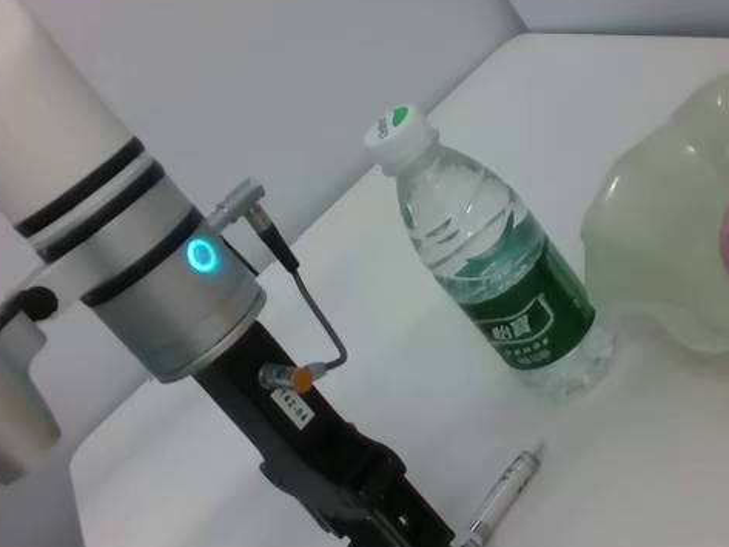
- Looking at the bottle near <497, 262>, how wide is it, in inches?
- Roughly 2.3 inches.
- What depth does the camera see the bottle near <497, 262> at, in inches?
- Roughly 17.9 inches.
- Compute the real length of the bottle near <497, 262>. [inches]
- Roughly 7.1 inches.
